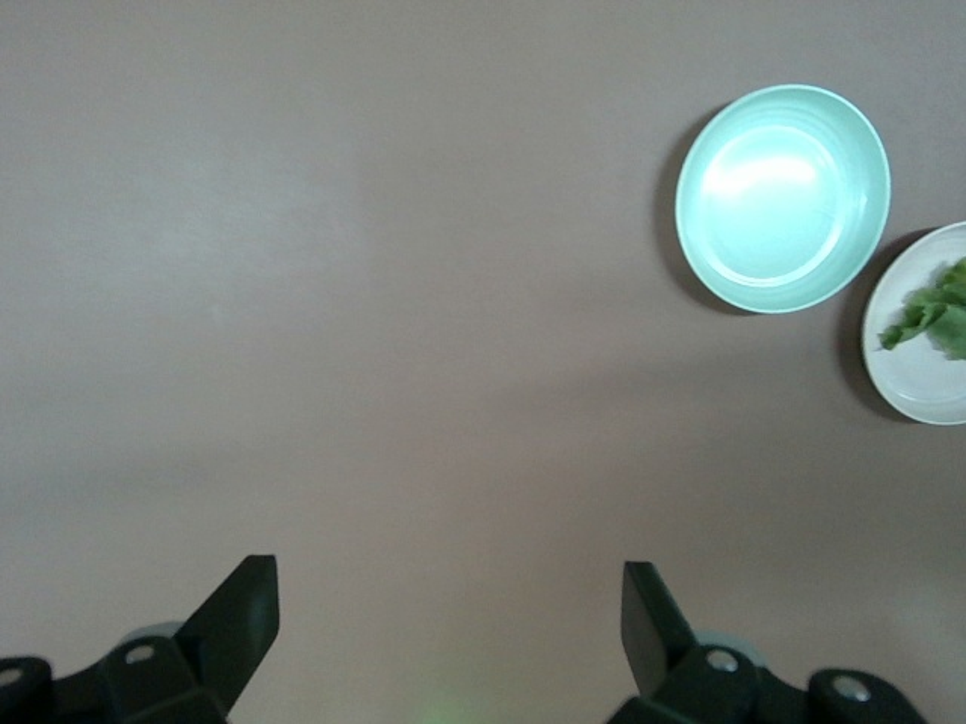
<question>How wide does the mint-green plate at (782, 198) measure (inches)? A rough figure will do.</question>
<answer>8 inches</answer>
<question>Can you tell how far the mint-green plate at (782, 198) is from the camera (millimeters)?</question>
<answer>542 millimeters</answer>
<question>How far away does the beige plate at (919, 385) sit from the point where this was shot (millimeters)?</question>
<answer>586 millimeters</answer>
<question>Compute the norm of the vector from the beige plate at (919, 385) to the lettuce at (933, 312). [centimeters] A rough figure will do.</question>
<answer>8 centimeters</answer>
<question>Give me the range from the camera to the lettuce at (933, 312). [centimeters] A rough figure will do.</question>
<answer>55 centimeters</answer>
